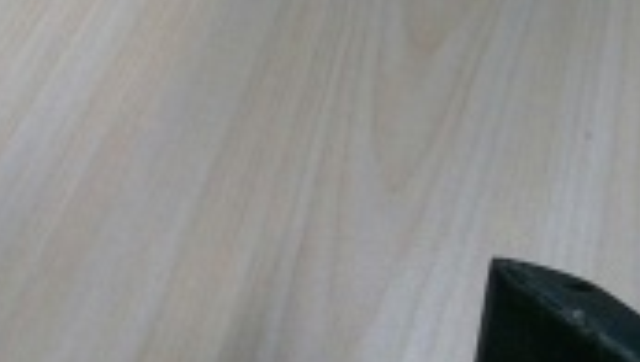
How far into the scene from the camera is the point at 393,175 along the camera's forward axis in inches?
7.27

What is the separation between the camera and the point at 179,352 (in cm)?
14.7

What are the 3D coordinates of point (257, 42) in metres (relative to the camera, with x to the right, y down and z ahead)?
(-0.016, -0.033, 0.195)

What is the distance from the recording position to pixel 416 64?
8.07 inches

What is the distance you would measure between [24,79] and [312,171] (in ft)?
0.217

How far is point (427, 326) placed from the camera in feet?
0.545

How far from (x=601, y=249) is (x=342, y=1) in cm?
8.4

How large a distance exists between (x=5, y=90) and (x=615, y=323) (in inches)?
5.13

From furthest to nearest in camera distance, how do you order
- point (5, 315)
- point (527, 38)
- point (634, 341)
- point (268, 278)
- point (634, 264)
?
point (527, 38) → point (634, 264) → point (268, 278) → point (5, 315) → point (634, 341)

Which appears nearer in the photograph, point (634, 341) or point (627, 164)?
point (634, 341)

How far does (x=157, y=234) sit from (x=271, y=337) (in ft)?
0.101

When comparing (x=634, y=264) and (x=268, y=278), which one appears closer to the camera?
(x=268, y=278)

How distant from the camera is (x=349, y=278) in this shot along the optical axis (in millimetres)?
167

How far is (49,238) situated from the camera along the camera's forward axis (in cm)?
15.1

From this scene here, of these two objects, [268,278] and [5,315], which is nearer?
[5,315]

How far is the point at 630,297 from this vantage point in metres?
0.185

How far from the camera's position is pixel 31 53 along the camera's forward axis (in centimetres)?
17.4

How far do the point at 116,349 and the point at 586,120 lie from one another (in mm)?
129

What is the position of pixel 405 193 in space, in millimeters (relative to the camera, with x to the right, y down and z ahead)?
(18, 3, 183)

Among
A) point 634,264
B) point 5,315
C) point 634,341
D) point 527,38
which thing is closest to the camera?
point 634,341

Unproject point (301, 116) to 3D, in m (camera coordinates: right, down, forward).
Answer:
(-0.005, -0.014, 0.186)

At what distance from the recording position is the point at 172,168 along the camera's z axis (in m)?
0.169

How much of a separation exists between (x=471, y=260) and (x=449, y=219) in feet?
0.034
